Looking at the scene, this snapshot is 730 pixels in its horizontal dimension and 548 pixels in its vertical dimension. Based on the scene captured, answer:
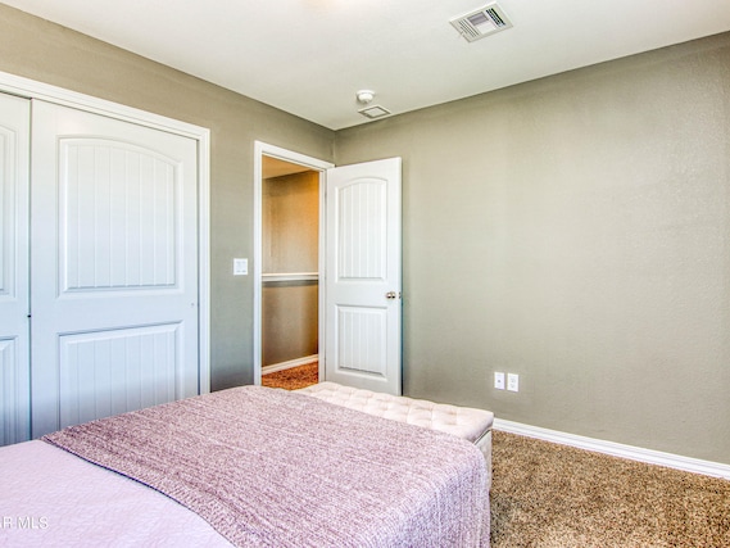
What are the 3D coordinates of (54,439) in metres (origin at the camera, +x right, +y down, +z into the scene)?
(-1.03, 0.55, 1.44)

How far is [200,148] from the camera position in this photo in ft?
9.47

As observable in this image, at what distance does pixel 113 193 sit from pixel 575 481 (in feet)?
9.82

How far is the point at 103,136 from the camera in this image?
2.44m

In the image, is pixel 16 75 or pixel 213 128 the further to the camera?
pixel 213 128

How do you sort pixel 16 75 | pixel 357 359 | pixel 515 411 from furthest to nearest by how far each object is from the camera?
pixel 357 359
pixel 515 411
pixel 16 75

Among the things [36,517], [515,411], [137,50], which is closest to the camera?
[36,517]

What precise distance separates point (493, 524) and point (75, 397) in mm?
2211

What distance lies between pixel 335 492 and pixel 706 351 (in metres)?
2.31

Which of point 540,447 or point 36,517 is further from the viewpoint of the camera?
point 540,447

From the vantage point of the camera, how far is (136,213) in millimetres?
2574

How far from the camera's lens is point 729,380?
90.1 inches

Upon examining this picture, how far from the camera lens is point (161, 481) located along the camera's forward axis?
3.76ft

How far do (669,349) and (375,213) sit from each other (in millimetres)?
2181

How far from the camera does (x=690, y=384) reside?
94.0 inches

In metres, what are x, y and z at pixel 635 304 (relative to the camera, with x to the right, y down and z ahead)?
(1.61, 0.18, 2.54)

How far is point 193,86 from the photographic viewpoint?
2847 millimetres

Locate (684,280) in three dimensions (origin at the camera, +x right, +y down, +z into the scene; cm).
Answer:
(179, 4, 239)

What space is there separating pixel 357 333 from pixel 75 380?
199cm

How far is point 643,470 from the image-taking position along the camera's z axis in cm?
240

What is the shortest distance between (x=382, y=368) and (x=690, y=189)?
7.71 feet

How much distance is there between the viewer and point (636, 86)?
8.34 feet

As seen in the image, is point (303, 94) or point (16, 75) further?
point (303, 94)
